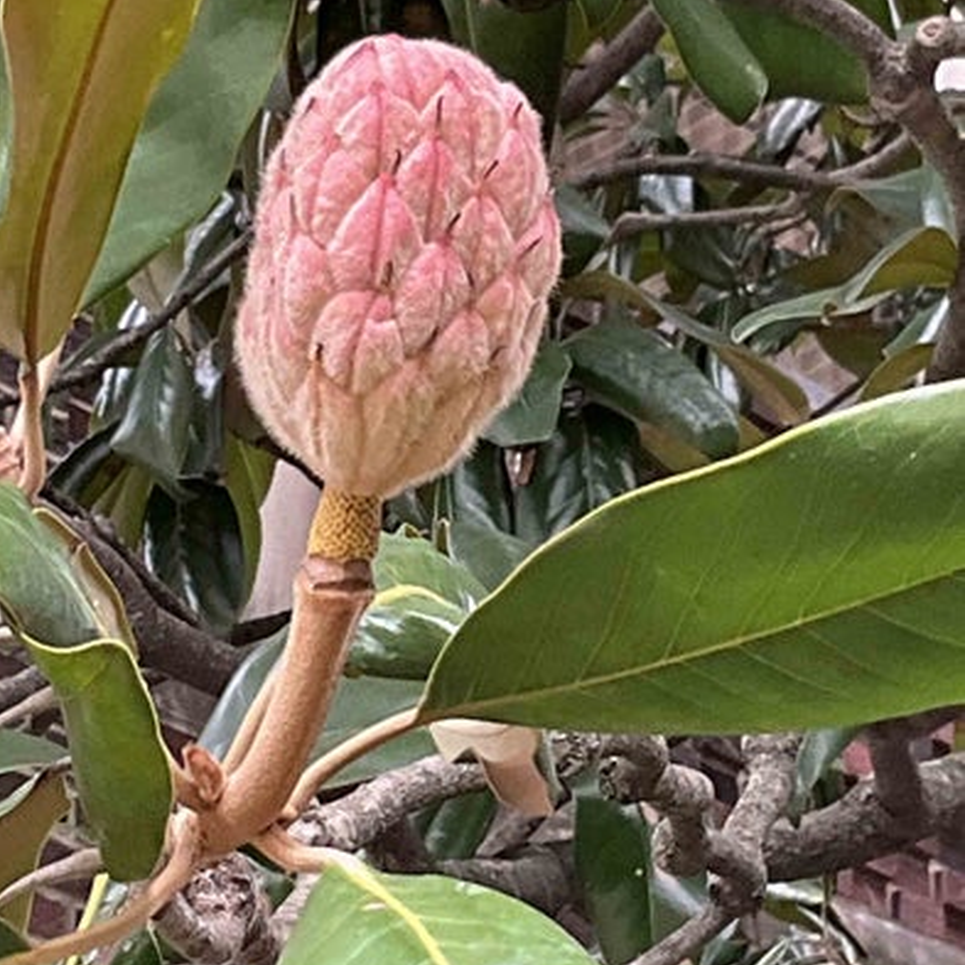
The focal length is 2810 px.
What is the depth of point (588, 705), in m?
0.550
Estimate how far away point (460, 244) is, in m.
0.520
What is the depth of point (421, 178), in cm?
51.7
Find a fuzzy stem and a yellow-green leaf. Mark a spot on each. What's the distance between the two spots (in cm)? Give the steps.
Fuzzy stem: at (293, 703), depth ≈ 55.5 cm
Yellow-green leaf: at (84, 89), depth ≈ 53.8 cm
Offset across the image ≈ 12.5 cm
Depth offset = 55.5 - 53.8 = 1.7 cm
Total distance = √(offset across the image² + depth offset²) = √(12.5² + 1.7²) = 12.6 cm
